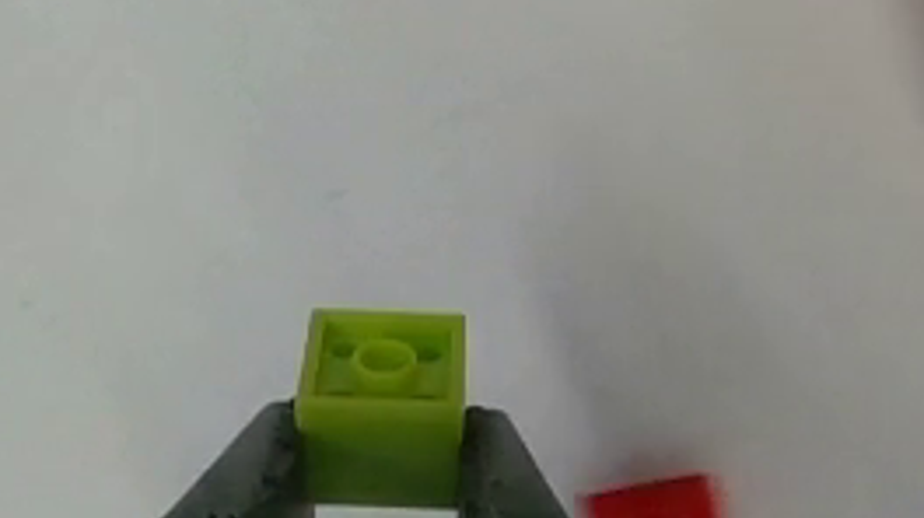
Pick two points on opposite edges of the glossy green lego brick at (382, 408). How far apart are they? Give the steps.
Real span ≈ 1.7 cm
Endpoints: (295, 404), (463, 413)
Span in the image = sqrt((463 - 295)^2 + (413 - 404)^2) = 168 px
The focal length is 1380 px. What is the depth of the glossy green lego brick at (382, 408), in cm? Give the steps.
Depth = focal length * real span / span in the image = 1380 * 1.7 / 168 = 14.0 cm
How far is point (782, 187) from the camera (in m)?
0.251
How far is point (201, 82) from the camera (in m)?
0.244
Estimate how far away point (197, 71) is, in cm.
24.3
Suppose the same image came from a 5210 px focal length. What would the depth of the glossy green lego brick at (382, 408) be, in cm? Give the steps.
Depth = focal length * real span / span in the image = 5210 * 1.7 / 168 = 52.7 cm
